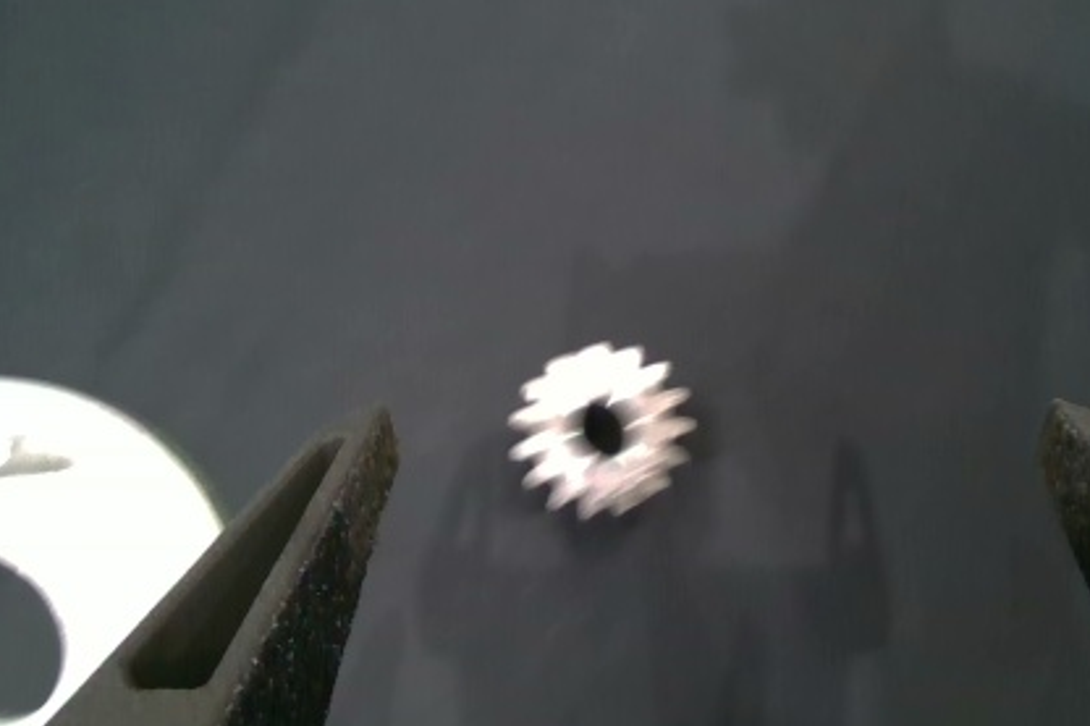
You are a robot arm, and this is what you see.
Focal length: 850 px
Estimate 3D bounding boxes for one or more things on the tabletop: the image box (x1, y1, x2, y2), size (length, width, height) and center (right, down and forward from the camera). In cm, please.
- small white gear: [508, 343, 697, 519]; [4.7, 4.4, 1.6]; [1.5, 1.8, 23.2] cm

